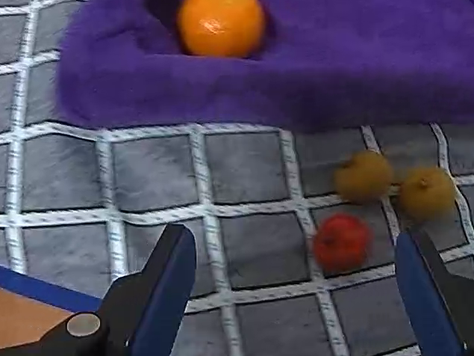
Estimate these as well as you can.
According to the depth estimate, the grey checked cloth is 18.8 cm from the camera.
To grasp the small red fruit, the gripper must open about 2.6 cm.
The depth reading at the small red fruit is 17.7 cm.
